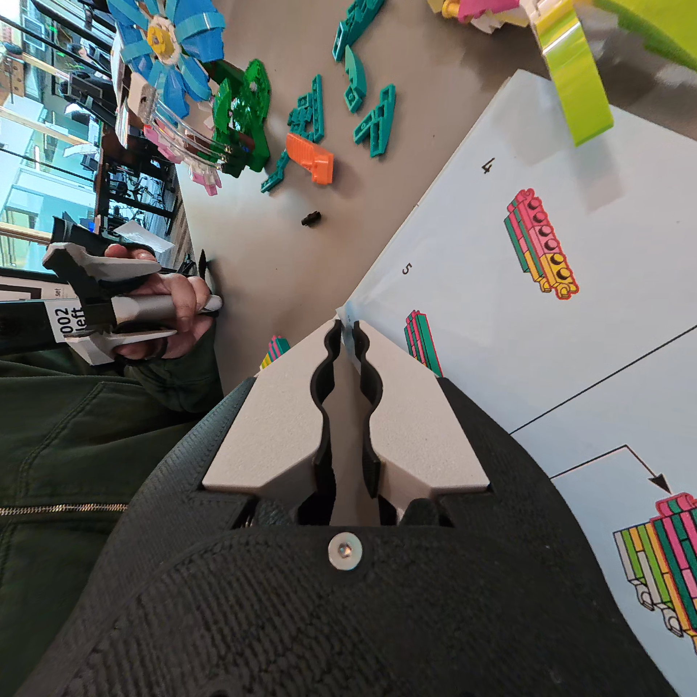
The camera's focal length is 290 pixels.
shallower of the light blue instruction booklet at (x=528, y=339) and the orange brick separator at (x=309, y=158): the light blue instruction booklet
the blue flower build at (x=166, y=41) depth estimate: 0.243 metres
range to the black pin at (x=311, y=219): 0.193 metres
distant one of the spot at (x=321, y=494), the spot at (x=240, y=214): the spot at (x=240, y=214)
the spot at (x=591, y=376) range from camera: 0.083 metres
